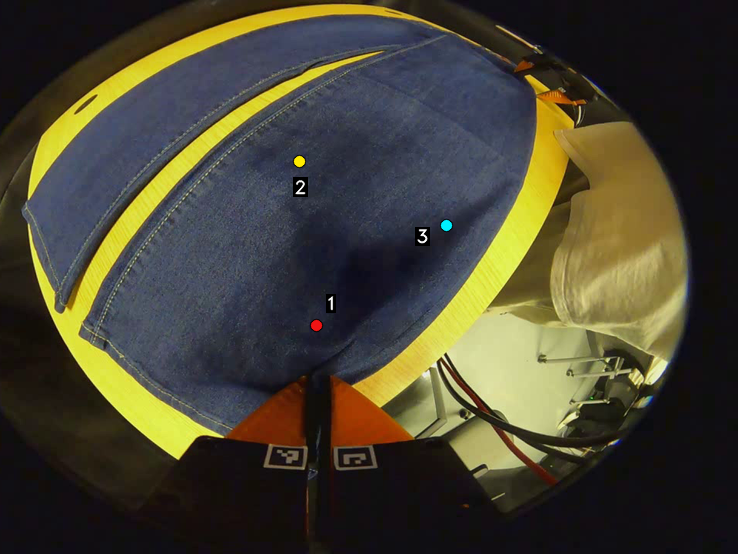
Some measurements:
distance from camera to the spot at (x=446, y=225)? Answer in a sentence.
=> The depth is 141 mm.
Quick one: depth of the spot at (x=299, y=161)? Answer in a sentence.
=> The spot at (x=299, y=161) sits about 122 mm away.
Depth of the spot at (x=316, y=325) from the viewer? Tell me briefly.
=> About 127 mm from the camera.
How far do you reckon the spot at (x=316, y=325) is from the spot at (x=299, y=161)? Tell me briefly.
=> ~105 mm
